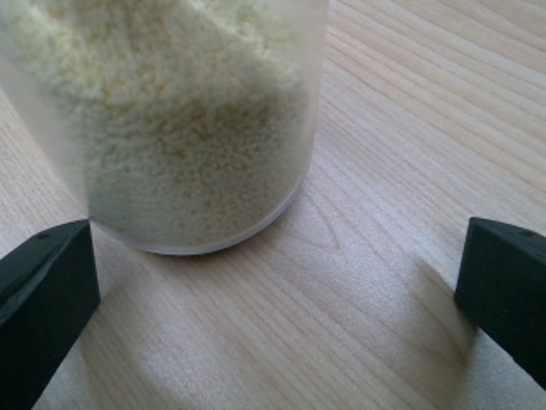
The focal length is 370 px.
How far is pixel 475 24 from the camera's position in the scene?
0.629 feet

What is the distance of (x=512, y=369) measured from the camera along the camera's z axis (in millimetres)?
118

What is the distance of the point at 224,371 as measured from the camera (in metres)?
0.113

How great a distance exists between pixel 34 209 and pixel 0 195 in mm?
16

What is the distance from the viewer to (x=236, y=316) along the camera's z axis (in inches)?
4.75

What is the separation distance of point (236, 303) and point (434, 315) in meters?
0.065

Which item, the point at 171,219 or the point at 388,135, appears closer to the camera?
the point at 171,219

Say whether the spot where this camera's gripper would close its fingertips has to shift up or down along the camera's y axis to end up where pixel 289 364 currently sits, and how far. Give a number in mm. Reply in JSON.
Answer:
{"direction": "down", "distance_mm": 41}

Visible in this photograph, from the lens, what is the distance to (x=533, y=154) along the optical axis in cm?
15.7

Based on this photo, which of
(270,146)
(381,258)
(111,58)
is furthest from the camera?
(381,258)

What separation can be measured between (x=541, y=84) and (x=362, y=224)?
11.2 centimetres

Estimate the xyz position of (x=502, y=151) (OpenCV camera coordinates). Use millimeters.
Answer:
(92, -22, 157)

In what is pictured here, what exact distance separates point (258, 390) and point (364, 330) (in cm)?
3.8

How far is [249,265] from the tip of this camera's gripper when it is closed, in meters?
0.022

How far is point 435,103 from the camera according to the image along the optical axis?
0.167 m

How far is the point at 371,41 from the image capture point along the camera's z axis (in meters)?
0.183

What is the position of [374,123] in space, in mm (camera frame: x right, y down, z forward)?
(42, -34, 160)

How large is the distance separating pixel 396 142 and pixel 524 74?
0.075 m

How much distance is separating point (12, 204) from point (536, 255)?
16.3cm

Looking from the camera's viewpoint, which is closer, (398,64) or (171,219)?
(171,219)

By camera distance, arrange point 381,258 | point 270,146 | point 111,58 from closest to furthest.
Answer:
point 111,58 < point 270,146 < point 381,258

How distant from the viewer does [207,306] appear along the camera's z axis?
0.121 m

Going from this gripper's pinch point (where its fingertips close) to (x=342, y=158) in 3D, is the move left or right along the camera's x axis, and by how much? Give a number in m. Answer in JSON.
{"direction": "right", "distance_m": 0.029}

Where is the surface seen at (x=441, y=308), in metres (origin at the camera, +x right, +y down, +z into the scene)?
(0.055, 0.034, 0.127)

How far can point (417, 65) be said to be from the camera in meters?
0.177

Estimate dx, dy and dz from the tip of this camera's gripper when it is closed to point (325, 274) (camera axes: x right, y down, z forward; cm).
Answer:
(1.9, 1.5, 1.7)

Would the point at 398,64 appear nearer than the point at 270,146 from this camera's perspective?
No
